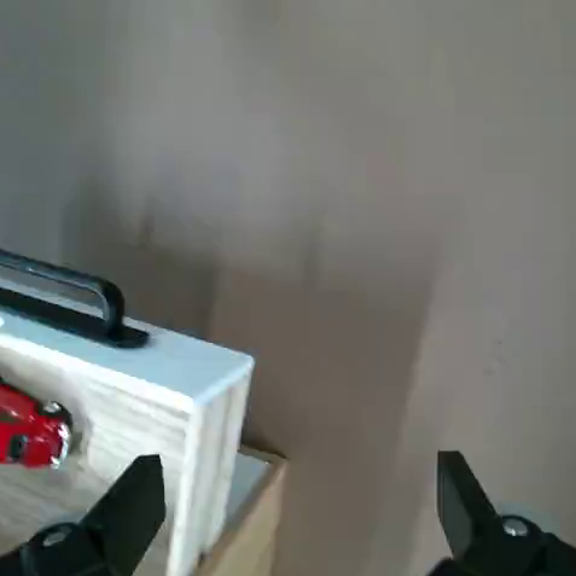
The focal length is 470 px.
Would moving the gripper 11 centimetres in its pointing direction leave it still before the black handle?
A) No B) Yes
=> B
which way in the cam pic up or down so the jaws face the black handle
A) down B) up
=> B
With respect to the gripper, is the black handle located on the left or on the right?
A) right B) left
=> B
Is it a move to the right to line the TCP up with the red toy car?
A) No B) Yes
=> A
How far forward until the jaws are level with the red toy car?
A) 13.7 centimetres B) 8.0 centimetres
=> A
